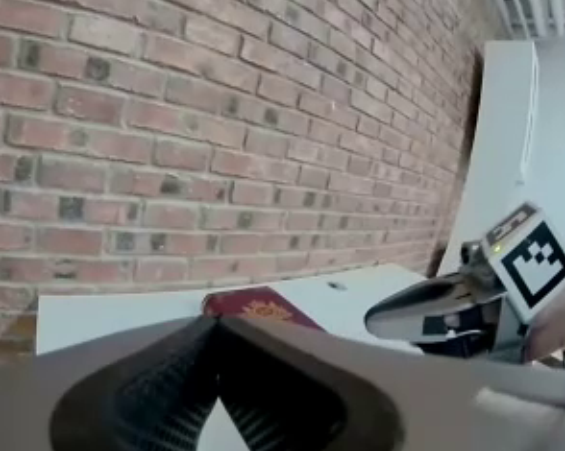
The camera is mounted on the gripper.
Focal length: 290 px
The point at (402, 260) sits 133.9 centimetres from the camera.
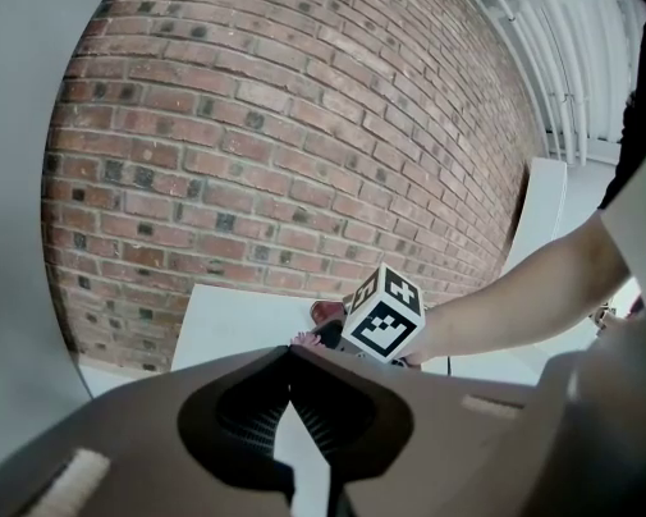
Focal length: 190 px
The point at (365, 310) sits 19.7 centimetres from the camera.
